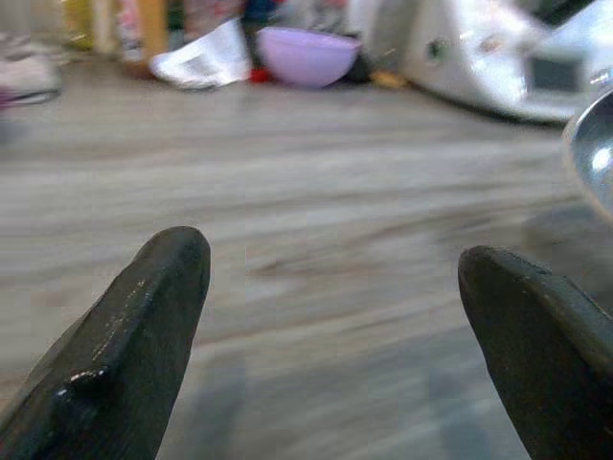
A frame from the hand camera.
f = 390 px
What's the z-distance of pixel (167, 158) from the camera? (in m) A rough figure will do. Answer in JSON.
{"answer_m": 0.29}
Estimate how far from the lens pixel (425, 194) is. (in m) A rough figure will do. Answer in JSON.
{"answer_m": 0.30}
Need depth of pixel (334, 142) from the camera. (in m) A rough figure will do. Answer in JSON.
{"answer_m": 0.37}
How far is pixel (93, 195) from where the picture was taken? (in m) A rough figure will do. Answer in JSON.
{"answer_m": 0.23}
